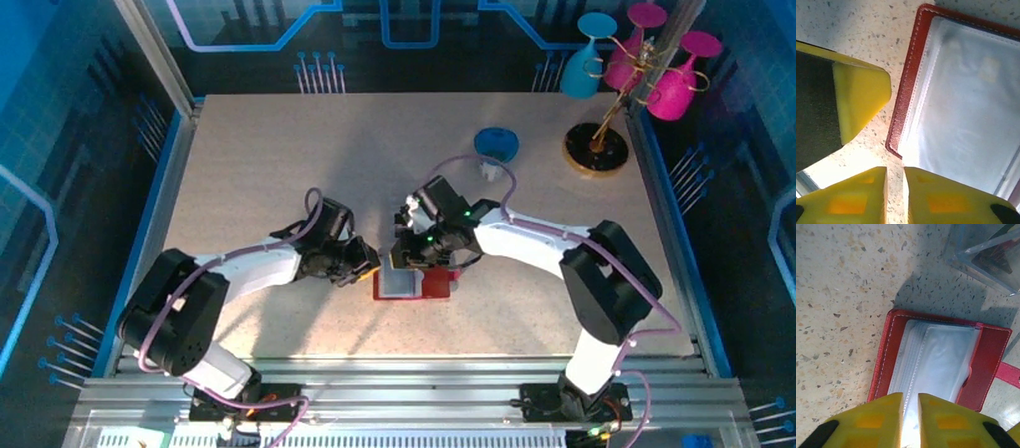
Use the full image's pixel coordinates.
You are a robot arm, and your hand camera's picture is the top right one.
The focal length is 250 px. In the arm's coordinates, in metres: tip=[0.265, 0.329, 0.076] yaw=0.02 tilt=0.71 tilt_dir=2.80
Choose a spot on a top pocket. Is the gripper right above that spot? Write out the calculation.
Top pocket: pixel (986, 116)
Spot straight below the gripper: (956, 133)
Error right in the image ≈ 0.014 m
Error up in the image ≈ 0.013 m
Image right, in the arm's axes = (cos(yaw), sin(yaw)) = (cos(0.02), sin(0.02)) = (1.000, 0.020)
Image up, in the arm's axes = (-sin(yaw), cos(yaw)) = (-0.020, 1.000)
Move = error right × image right + error up × image up = 0.014 × (1.000, 0.020) + 0.013 × (-0.020, 1.000) = (0.014, 0.013) m
Goal = tip + move = (0.265, 0.329) + (0.014, 0.013) = (0.279, 0.342) m
Length of the move = √(0.014² + 0.013²) = 0.019 m
Lined up (within 0.02 m)? 0.019 < 0.02, so yes
